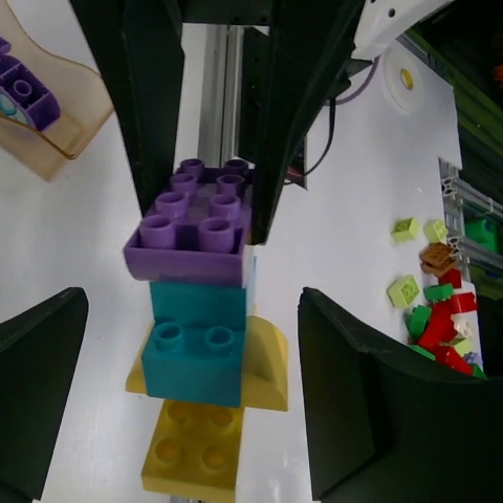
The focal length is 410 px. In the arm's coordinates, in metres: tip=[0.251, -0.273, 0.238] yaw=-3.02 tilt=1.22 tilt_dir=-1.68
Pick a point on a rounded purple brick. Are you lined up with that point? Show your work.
Rounded purple brick: at (215, 231)
Spot straight below the gripper: (179, 301)
Offset right in the image ≈ -0.016 m (as if seen from straight overhead; perspective puts the point's pixel right of the landing spot)
Offset up in the image ≈ 0.011 m
Image right, in the arm's axes = (cos(yaw), sin(yaw)) = (cos(-3.02), sin(-3.02)) = (-0.993, -0.121)
Image up, in the arm's axes = (-sin(yaw), cos(yaw)) = (0.121, -0.993)
Move = offset right × image right + offset up × image up = -0.016 × (-0.993, -0.121) + 0.011 × (0.121, -0.993) = (0.017, -0.009) m
Target = tip + move = (0.251, -0.273) + (0.017, -0.009) = (0.268, -0.282) m
Length of the move = √(0.017² + (-0.009)²) = 0.019 m
Lined up (within 0.02 m)? 0.019 < 0.02, so yes
